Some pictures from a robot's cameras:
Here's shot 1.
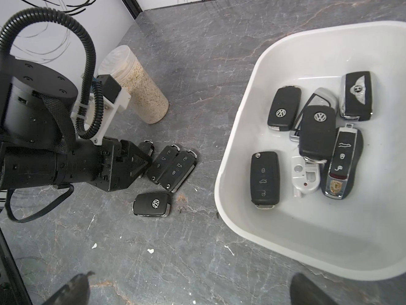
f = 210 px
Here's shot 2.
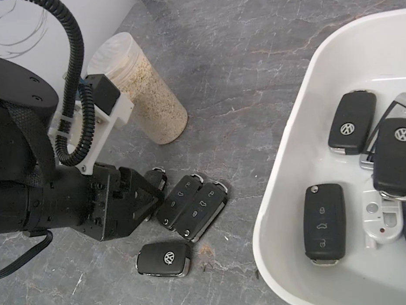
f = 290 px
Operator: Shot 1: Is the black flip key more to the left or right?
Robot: Right
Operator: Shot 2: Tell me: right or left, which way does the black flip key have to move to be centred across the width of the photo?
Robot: Left
